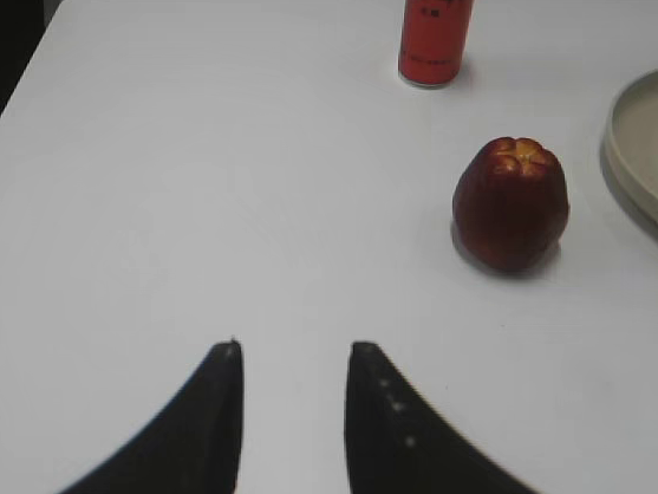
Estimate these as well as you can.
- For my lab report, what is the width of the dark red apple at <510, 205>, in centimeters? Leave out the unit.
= 6.8
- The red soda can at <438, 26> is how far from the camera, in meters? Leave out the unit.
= 0.466
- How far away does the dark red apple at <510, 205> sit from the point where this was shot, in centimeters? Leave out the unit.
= 34.0
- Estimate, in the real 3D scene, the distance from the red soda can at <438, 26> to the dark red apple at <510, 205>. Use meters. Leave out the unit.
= 0.194
